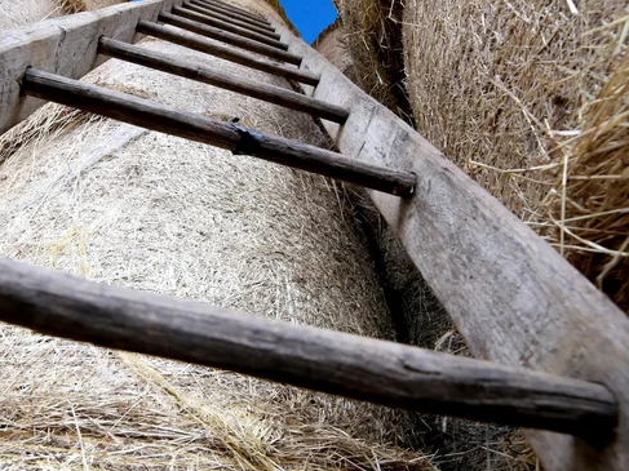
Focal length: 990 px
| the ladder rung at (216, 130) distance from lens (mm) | 963 |
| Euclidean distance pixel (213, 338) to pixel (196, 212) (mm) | 484 |
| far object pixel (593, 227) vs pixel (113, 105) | pixel (113, 105) |
